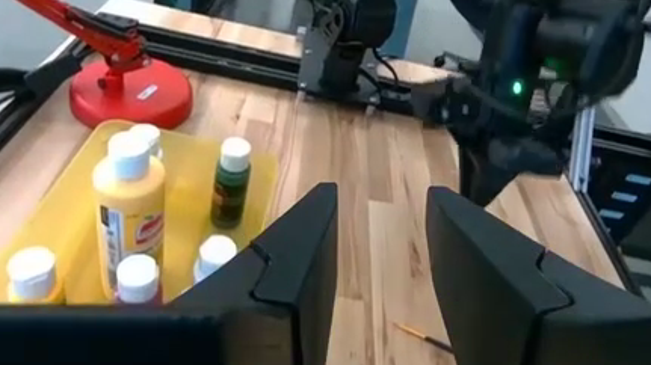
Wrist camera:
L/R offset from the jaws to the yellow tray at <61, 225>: left 26.6 cm
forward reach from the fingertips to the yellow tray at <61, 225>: 28.8 cm
